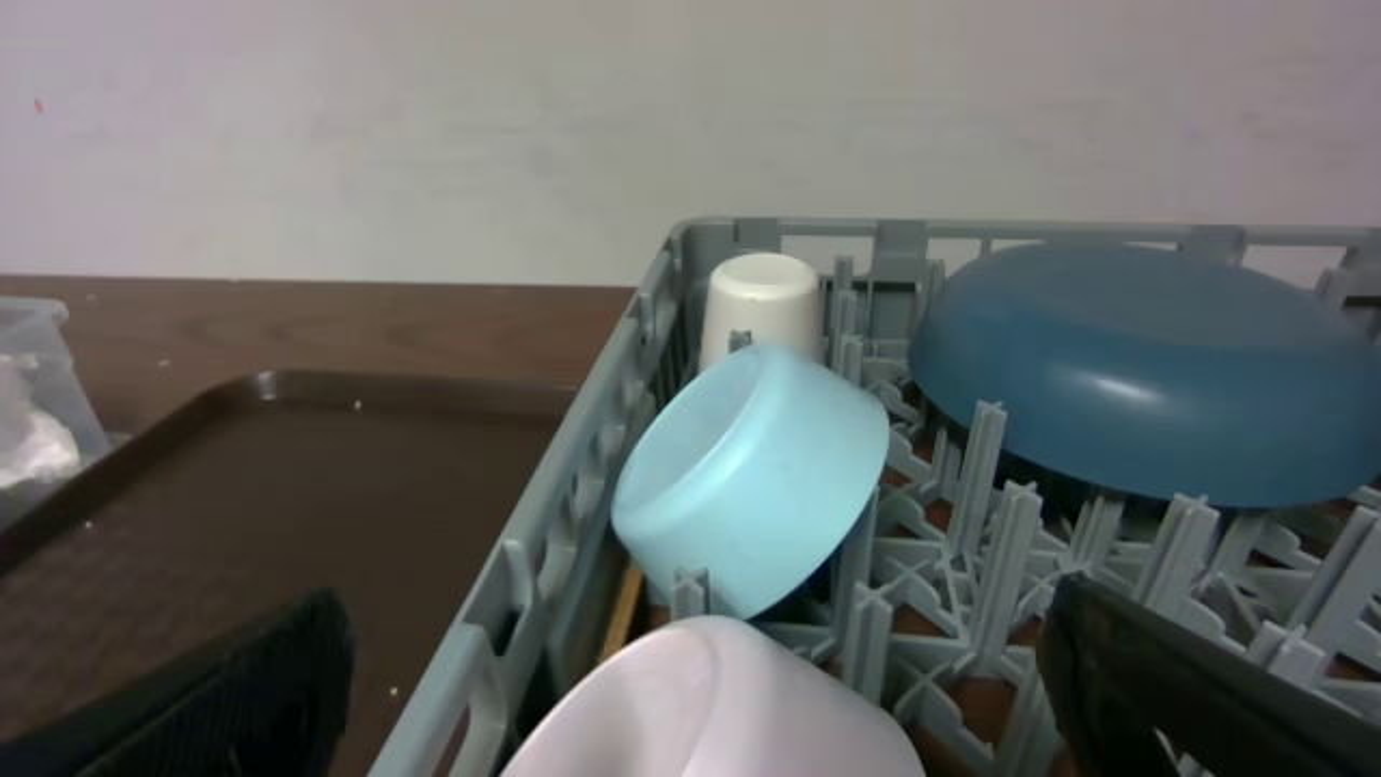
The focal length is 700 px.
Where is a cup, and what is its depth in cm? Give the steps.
Pixel: (764, 309)
Opposite edges: (706, 311), (821, 311)
Size in pixels = 821 - 706 = 115 px
Real size ≈ 5.8 cm
Distance = focal length × real size / size in pixels = 700 × 5.8 / 115 = 35.3 cm
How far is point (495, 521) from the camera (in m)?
0.37
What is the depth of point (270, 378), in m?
0.48
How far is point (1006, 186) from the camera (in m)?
0.54
